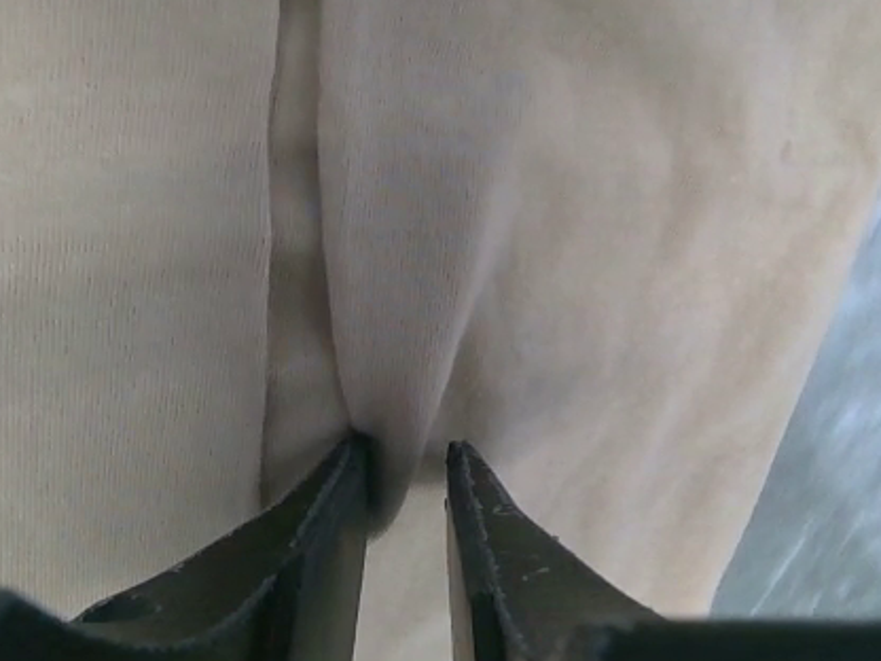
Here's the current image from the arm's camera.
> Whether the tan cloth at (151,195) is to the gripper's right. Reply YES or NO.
NO
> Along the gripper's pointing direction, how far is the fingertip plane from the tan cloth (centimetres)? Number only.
0.8
